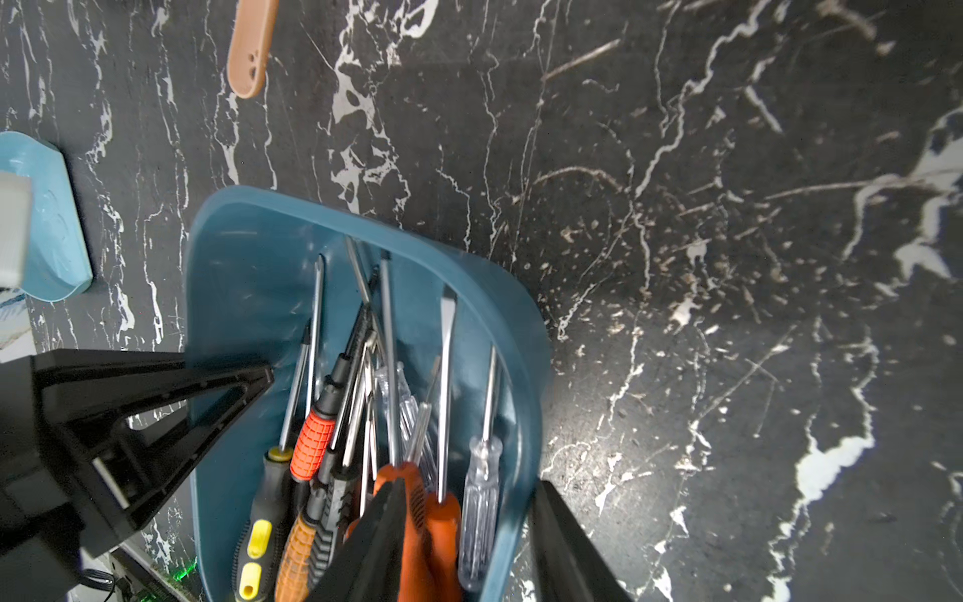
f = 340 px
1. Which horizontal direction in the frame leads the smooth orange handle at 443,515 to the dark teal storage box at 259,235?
left
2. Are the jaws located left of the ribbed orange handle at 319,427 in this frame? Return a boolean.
false
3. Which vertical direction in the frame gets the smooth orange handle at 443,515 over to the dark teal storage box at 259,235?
up
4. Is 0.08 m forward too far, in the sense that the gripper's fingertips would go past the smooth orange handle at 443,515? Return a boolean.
true
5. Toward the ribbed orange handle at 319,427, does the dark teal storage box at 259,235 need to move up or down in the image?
down
